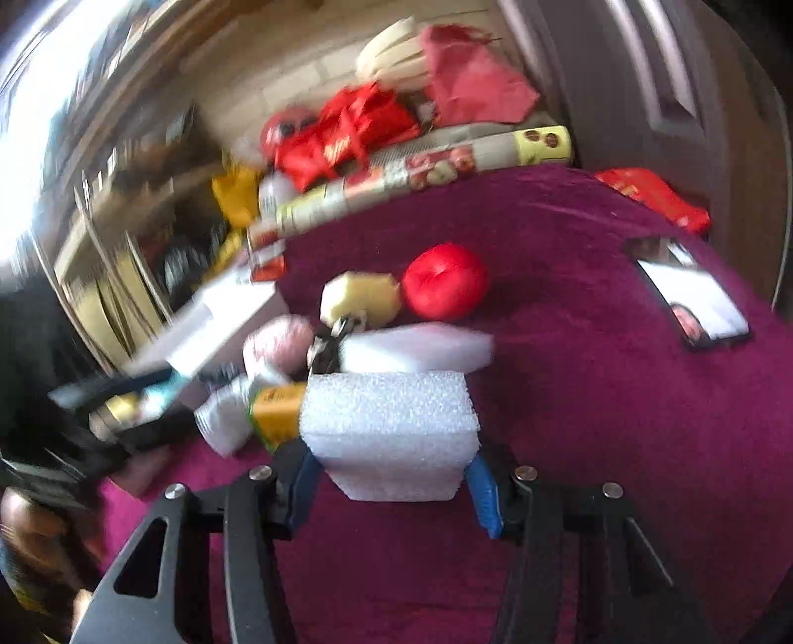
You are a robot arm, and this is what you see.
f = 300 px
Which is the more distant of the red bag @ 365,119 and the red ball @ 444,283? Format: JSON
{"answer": "red bag"}

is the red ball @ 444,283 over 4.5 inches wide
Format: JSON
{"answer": false}

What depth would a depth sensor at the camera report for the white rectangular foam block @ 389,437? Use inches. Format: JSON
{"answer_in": 3.3}

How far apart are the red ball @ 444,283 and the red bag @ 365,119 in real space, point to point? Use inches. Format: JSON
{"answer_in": 26.5}

